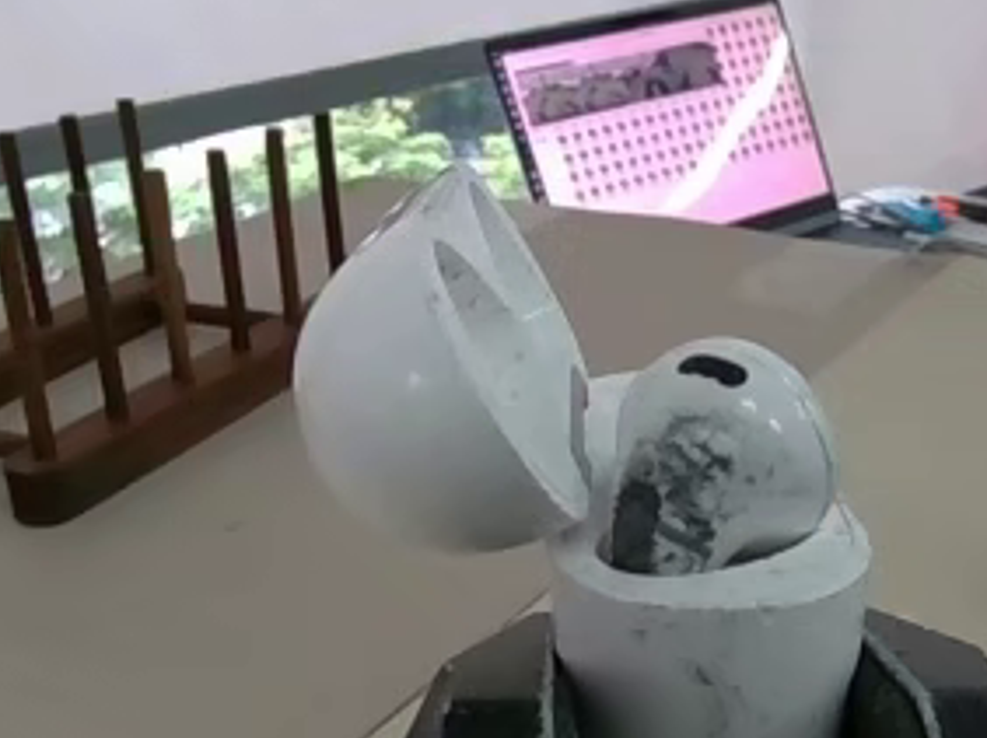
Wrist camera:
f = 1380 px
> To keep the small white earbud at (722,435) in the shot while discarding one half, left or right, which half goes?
Left
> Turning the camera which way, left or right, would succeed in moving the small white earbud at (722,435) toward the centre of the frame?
Right
